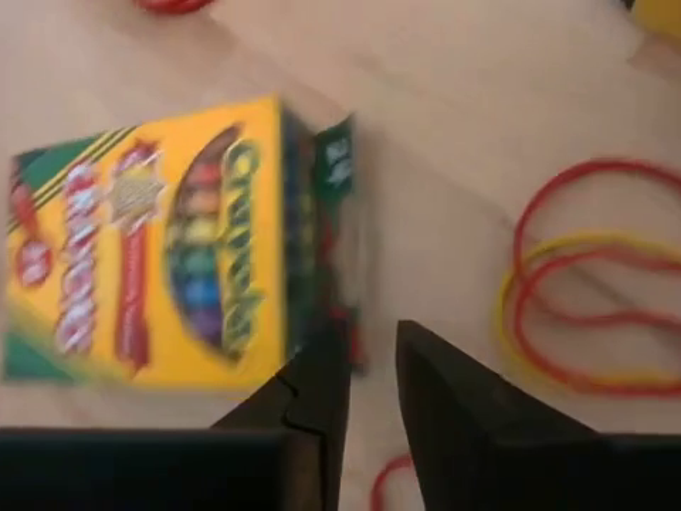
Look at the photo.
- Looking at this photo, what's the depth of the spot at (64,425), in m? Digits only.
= 0.164
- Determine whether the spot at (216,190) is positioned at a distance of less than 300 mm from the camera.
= yes
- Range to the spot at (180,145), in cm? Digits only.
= 12.1
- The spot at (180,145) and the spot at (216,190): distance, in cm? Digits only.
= 1.8
